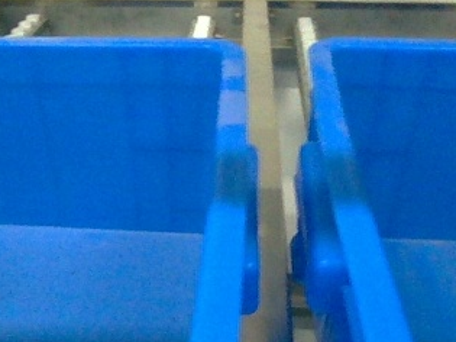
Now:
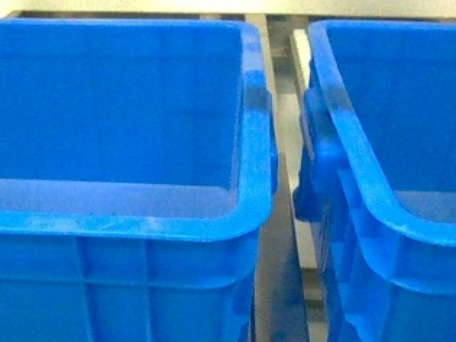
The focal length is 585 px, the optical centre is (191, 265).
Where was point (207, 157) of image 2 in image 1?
[186, 200]
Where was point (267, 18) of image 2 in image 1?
[268, 4]
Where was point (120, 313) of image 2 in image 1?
out of view
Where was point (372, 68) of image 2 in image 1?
[389, 99]
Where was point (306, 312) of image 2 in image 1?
out of view
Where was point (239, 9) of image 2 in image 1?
out of view
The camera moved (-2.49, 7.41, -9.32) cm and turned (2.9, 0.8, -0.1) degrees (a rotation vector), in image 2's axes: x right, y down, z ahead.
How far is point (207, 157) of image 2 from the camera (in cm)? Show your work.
Match in image 1: (186, 200)
Lens distortion: small
Without the rotation = (186, 200) rotated by (-2.9, -0.8, 0.1) degrees = (178, 230)
Parallax in y = 230 − 157 = 73 px
Pixels from centre = 230 − 265 = -35 px
Depth = (focal length × move down − pixels from centre × move ahead) ÷ parallax = (585 × 7.41 − (-35) × (-9.32)) ÷ 73 = (4334.85 − 326.2) ÷ 73 = 4008.65 ÷ 73 = 54.9 cm
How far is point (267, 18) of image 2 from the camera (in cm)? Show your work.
Match in image 1: (268, 4)
Lens distortion: small
Without the rotation = (268, 4) rotated by (-2.9, -0.8, 0.1) degrees = (259, 39)
Parallax in y = 39 − 18 = 21 px
Pixels from centre = 39 − 265 = -226 px
Depth = (focal length × move down − pixels from centre × move ahead) ÷ parallax = (585 × 7.41 − (-226) × (-9.32)) ÷ 21 = (4334.85 − 2106.32) ÷ 21 = 2228.53 ÷ 21 = 106.1 cm
